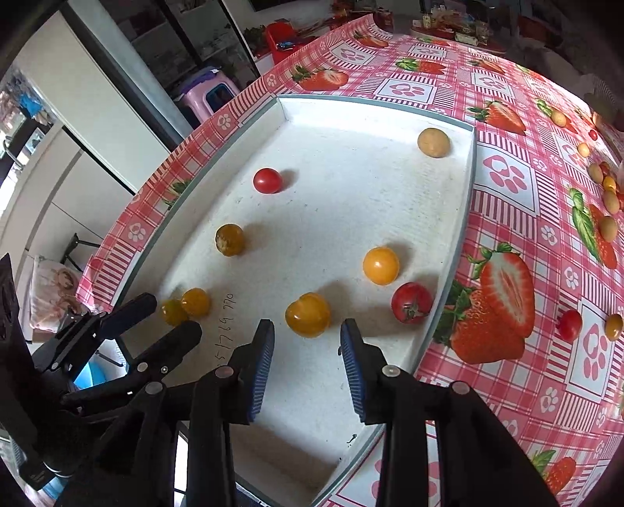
Between the glossy red tomato at (267,181) and the bright orange tomato at (381,265), the more distant from the lens is the glossy red tomato.
Between the lobed yellow-orange tomato at (307,315) and the dull tan round fruit at (433,142), the more distant from the lens is the dull tan round fruit.
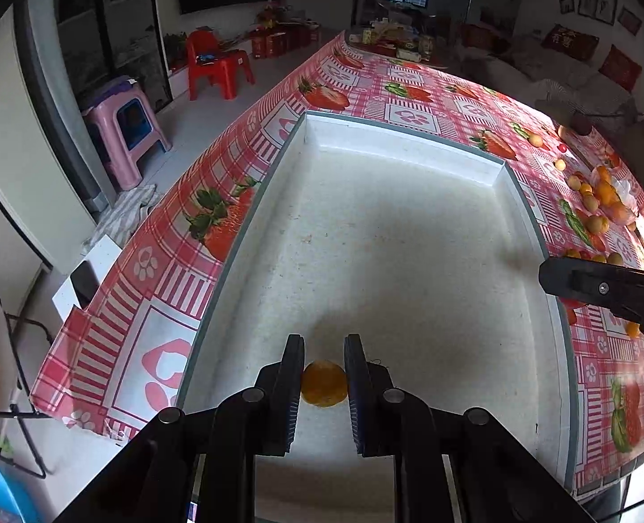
Between the white tray at (402,146) and the point at (382,375), the more distant from the lens is the white tray at (402,146).
Between the pink stool at (123,123) and the yellow-orange tomato at (324,383), the more distant from the lens is the pink stool.
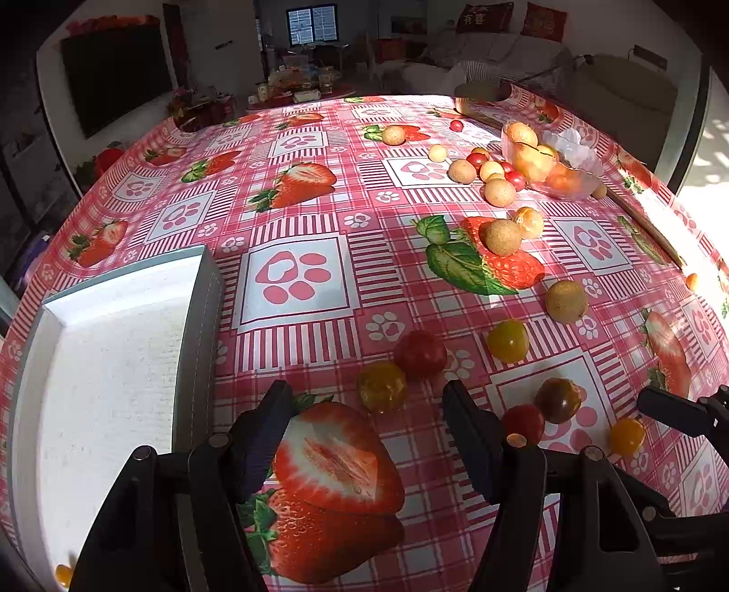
Between the red tomato at (420,354) and the point at (251,283), the more distant from the lens is the point at (251,283).
Between the point at (412,129) and the yellow-green tomato at (382,386), the more distant from the lens is the point at (412,129).
